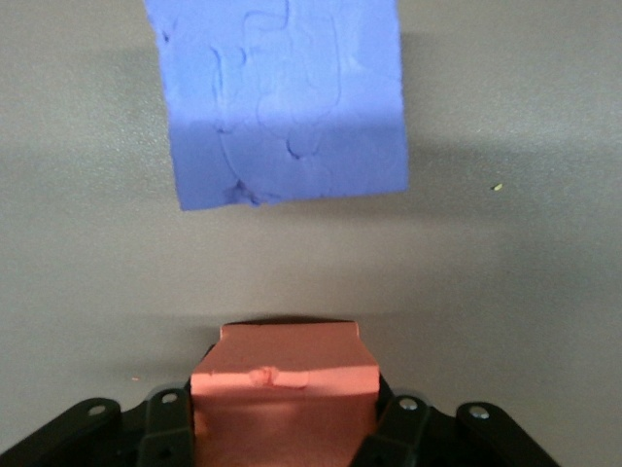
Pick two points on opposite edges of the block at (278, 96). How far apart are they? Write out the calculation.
Actual span ≈ 6.0 cm
Edges: (167, 105), (401, 87)
Apparent span = √((401 − 167)² + (105 − 87)²) = 235 px
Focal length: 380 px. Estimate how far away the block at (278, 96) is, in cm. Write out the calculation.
Depth = focal length × actual span / apparent span = 380 × 6.0 / 235 = 9.7 cm
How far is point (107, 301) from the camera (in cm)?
16.6
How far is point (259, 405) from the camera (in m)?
0.12
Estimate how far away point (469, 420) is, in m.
0.10
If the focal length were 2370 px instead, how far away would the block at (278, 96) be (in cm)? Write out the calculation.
Depth = focal length × actual span / apparent span = 2370 × 6.0 / 235 = 60.5 cm
